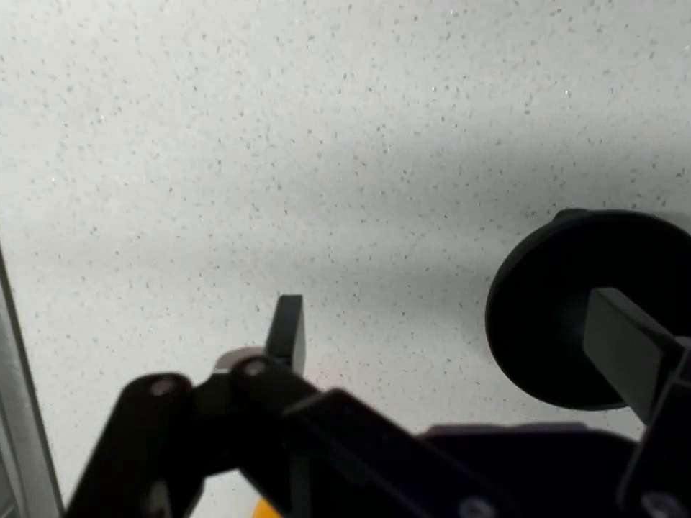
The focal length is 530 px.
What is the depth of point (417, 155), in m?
0.32
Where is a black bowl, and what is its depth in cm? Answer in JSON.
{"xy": [599, 249], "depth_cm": 31.3}
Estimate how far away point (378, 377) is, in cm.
38.6
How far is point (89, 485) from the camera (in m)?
0.08
